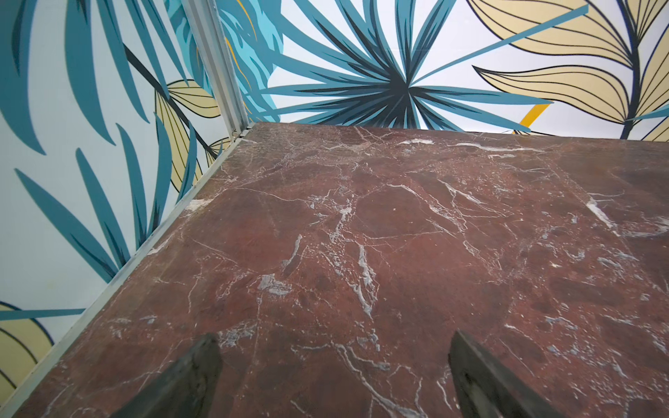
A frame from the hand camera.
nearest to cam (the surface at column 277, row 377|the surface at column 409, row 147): the surface at column 277, row 377
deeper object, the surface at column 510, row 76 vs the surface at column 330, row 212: the surface at column 510, row 76
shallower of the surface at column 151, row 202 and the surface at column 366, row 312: the surface at column 366, row 312
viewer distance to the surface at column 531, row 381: 6.2 inches
